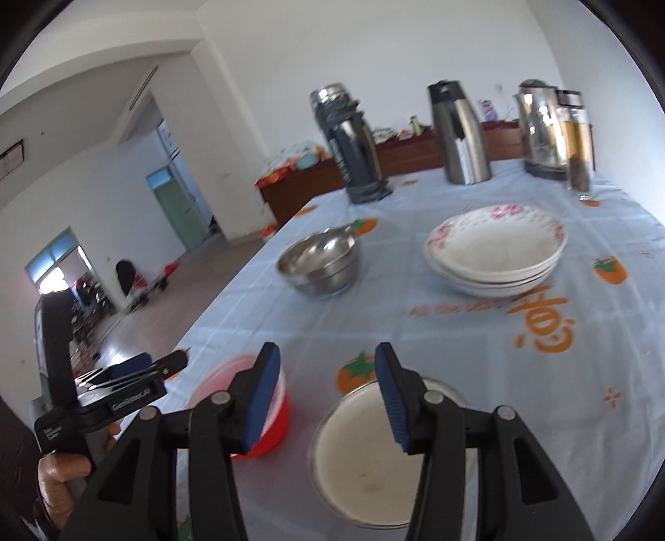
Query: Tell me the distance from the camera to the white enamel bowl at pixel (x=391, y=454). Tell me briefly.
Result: Its depth is about 158 mm.
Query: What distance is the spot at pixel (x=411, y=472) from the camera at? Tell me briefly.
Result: I'd say 139 mm.
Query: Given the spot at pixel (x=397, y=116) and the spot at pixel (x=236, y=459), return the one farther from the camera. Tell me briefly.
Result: The spot at pixel (x=397, y=116) sits farther back.
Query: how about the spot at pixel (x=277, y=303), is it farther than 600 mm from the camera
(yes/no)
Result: no
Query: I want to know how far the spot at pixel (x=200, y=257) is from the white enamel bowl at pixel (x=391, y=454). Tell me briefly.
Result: approx 5217 mm
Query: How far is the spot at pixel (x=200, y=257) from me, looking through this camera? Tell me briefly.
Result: Close to 4656 mm.
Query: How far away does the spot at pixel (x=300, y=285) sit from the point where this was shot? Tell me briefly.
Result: I'd say 343 mm.
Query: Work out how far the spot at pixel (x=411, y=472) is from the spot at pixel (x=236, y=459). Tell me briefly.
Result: ~164 mm
